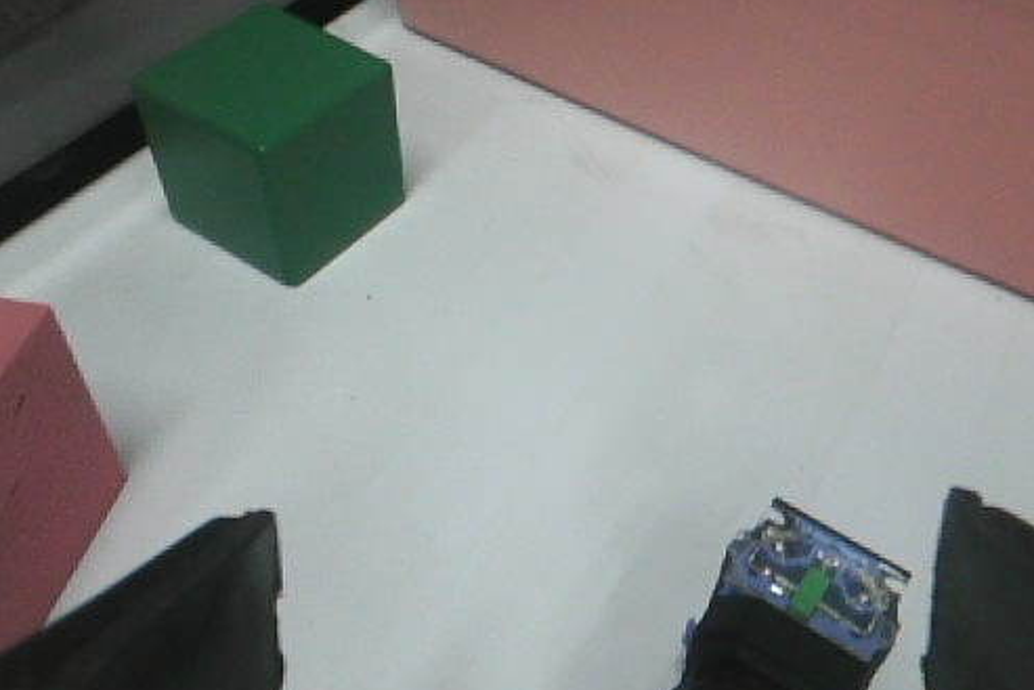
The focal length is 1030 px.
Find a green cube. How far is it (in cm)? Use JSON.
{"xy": [269, 118], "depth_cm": 26.3}
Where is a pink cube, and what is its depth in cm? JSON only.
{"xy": [26, 470], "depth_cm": 20.6}
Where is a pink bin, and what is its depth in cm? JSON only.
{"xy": [1014, 76], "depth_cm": 25.8}
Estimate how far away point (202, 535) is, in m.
0.098
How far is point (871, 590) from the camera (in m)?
0.211
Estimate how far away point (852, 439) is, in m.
0.271
